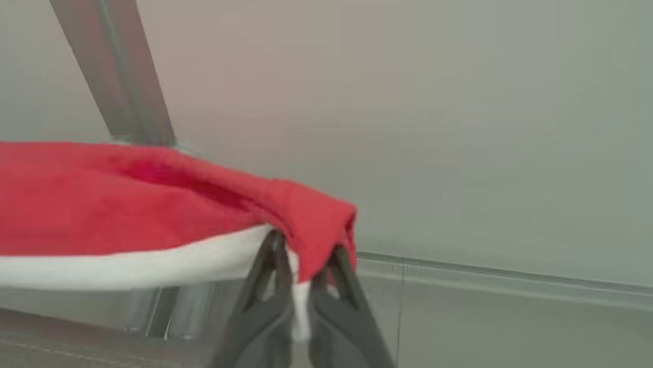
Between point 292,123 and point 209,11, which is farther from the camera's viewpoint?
point 292,123

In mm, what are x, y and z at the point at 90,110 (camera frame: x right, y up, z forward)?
(-238, 74, 449)

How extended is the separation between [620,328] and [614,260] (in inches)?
3.21

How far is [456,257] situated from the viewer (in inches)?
22.74

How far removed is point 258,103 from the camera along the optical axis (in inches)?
16.66

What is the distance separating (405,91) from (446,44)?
0.052 m

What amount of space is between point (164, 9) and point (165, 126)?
0.424ft

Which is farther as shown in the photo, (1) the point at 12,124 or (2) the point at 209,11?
(1) the point at 12,124

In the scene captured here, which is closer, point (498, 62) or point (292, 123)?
point (498, 62)

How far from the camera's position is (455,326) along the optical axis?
48.9cm

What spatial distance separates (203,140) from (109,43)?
0.411 feet

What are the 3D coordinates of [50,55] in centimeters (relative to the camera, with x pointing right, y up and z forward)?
(-25.1, 11.8, 40.0)

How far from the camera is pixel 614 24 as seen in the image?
0.349 meters

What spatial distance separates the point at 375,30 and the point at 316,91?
75mm

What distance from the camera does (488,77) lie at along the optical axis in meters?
0.389

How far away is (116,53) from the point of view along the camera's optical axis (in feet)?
1.288

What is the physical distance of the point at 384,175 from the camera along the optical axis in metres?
0.482

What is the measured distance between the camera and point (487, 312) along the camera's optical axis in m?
0.502

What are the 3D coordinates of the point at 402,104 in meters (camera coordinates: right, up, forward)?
(0.064, 0.069, 0.413)

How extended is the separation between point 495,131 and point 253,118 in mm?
219

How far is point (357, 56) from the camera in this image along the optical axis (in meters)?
0.380
